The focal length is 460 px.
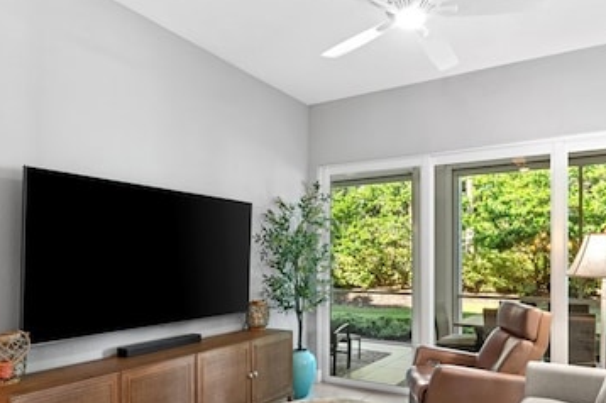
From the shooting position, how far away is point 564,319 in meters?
3.23

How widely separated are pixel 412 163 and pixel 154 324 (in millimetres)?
2494

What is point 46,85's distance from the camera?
2.83 m

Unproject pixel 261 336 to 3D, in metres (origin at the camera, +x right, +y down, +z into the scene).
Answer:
(-0.29, 1.03, 3.50)

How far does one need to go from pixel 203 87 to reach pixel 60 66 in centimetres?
105

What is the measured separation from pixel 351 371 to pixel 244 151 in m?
2.30

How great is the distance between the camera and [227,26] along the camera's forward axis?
3.42 m

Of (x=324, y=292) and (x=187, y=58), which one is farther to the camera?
(x=324, y=292)

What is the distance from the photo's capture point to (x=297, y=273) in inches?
161

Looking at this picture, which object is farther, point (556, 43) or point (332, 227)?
point (332, 227)

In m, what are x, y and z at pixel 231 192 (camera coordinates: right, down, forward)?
(-0.55, -0.05, 3.93)

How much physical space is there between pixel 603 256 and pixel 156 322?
9.80ft

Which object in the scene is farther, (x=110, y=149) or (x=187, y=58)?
(x=187, y=58)

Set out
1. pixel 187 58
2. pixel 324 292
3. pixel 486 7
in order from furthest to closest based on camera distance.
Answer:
1. pixel 324 292
2. pixel 187 58
3. pixel 486 7

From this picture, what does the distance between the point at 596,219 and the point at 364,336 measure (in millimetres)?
2310

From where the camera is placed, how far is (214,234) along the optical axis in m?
3.55

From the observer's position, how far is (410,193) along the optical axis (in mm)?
4190

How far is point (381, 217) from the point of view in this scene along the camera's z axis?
436 centimetres

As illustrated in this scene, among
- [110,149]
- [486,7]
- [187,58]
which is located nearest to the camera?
[486,7]

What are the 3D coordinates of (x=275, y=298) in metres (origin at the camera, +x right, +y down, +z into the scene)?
(-0.22, 0.87, 4.07)

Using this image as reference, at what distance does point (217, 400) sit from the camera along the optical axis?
3.00 metres

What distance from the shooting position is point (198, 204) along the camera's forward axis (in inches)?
136

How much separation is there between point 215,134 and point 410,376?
7.71ft
